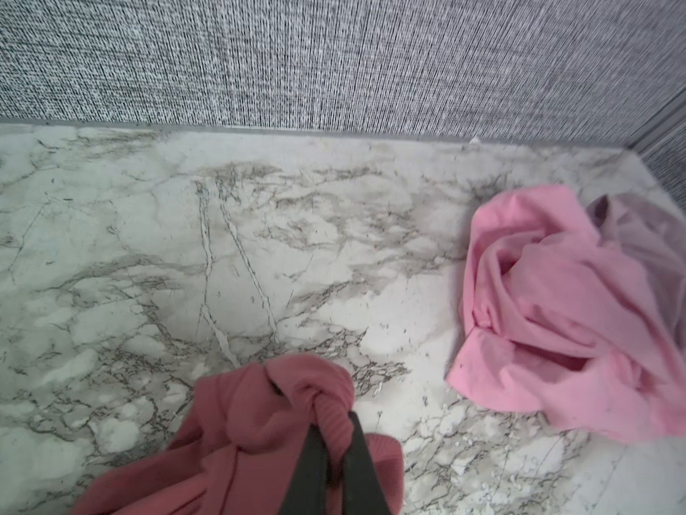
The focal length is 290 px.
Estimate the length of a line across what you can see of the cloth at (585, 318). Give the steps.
Physical size ≈ 19.2 cm
Edges: (568, 428), (599, 231)
Size in the image = √((599 - 568)² + (428 - 231)²) = 199 px
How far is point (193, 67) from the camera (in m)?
0.36
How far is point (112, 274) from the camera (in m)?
0.28
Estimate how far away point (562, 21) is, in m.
0.39
